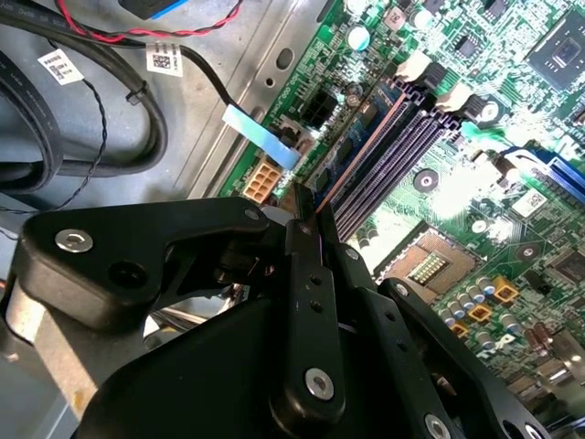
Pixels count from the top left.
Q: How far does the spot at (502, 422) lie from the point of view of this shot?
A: about 74 mm
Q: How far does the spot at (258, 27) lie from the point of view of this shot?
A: about 154 mm
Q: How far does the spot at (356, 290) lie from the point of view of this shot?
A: about 101 mm
